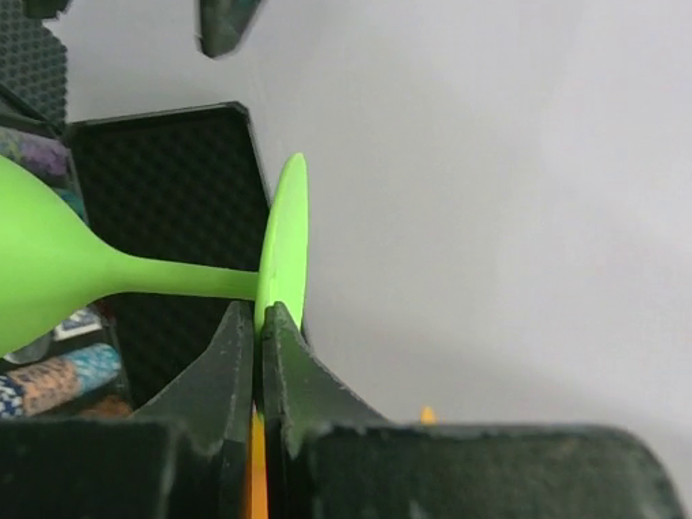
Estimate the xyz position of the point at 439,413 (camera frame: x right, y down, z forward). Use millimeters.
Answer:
(109, 184, 731)

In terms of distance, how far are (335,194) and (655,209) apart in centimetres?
34.1

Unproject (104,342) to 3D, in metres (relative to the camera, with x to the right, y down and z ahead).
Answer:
(-0.233, 0.080, 0.543)

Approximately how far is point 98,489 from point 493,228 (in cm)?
68.4

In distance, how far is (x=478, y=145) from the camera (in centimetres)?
67.6

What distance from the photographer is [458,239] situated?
0.69m

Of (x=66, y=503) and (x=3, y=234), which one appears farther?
(x=3, y=234)

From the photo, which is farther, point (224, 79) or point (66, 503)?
point (224, 79)

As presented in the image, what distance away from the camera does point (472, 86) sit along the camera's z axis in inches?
26.24

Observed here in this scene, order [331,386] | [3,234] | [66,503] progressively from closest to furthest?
[66,503] → [331,386] → [3,234]

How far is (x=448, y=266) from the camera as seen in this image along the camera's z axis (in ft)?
2.30

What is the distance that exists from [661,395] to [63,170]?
681 mm

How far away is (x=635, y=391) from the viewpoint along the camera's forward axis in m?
0.70

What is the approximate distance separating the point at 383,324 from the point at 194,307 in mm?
228

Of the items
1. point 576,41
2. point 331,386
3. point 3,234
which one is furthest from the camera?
point 576,41

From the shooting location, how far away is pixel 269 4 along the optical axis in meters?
0.67

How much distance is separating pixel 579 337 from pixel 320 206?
326 millimetres

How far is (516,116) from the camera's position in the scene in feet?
2.19

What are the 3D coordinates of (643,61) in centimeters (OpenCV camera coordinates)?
(30.5, -20.5, 64.9)

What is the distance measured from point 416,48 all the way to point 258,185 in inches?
9.18

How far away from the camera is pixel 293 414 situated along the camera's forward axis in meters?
0.08

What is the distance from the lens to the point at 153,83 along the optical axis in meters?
0.69
